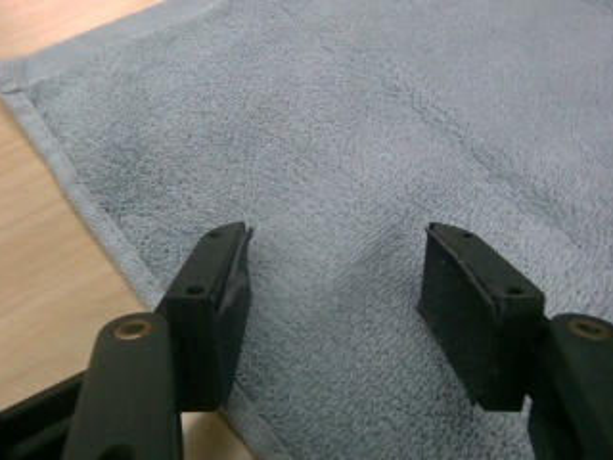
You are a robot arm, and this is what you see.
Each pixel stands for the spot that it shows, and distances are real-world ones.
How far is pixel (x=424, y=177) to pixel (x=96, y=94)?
Close to 11.7 cm.
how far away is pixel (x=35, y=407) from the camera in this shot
About 5.9 cm from the camera.
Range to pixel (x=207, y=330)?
6.9 cm, roughly.
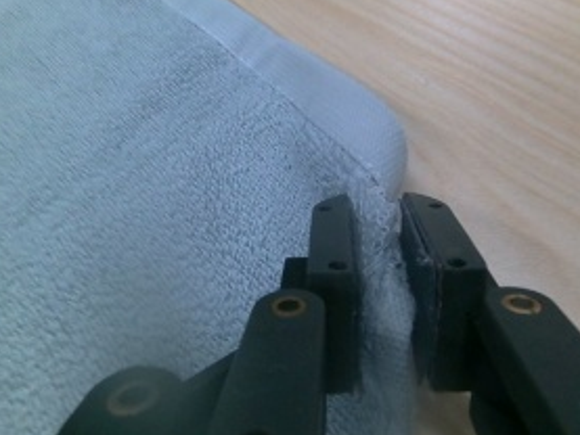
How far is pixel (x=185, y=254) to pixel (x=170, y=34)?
Close to 9.7 cm.
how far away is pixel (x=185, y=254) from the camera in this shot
About 11.8 cm from the camera.
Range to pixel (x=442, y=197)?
11.7 cm, roughly.
